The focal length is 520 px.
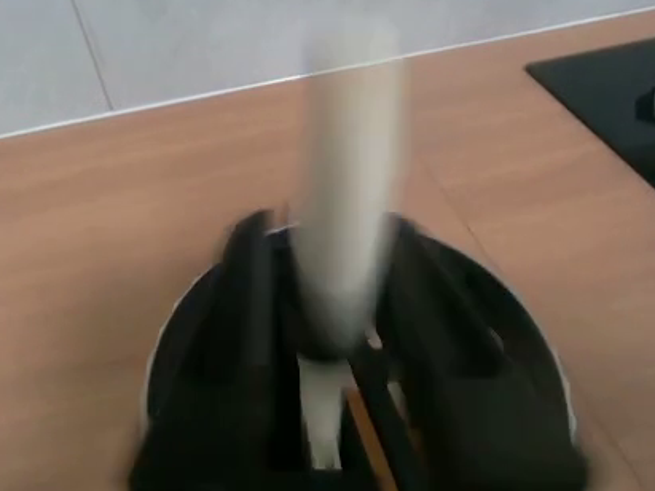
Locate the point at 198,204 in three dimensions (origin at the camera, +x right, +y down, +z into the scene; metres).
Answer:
(-0.127, -0.040, 0.503)

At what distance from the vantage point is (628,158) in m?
0.575

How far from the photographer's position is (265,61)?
652mm

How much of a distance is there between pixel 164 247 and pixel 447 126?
1.131 feet

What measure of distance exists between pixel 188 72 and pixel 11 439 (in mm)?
451

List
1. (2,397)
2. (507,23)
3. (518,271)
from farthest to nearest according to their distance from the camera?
(507,23)
(518,271)
(2,397)

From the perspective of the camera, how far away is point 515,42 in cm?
74.4

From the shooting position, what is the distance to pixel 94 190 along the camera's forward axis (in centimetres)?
51.1

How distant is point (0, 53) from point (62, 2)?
0.089 metres

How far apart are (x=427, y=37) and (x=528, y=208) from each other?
1.028ft

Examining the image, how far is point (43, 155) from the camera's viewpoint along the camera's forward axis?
1.783ft

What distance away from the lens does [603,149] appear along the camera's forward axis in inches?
23.25

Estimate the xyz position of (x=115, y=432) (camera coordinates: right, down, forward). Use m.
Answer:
(-0.149, 0.132, 0.353)

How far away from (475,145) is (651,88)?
0.838ft

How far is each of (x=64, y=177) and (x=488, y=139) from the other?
45.9cm

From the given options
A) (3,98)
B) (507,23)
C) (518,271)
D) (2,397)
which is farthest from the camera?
(507,23)

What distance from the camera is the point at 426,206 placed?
1.702ft

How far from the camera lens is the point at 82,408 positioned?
1.190ft

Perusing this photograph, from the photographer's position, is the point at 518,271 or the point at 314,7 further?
the point at 314,7

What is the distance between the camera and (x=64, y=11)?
53.4 cm

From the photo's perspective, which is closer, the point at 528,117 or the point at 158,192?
the point at 158,192

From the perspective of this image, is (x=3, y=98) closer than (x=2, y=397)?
No

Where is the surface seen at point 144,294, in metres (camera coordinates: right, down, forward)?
(-0.156, 0.041, 0.430)
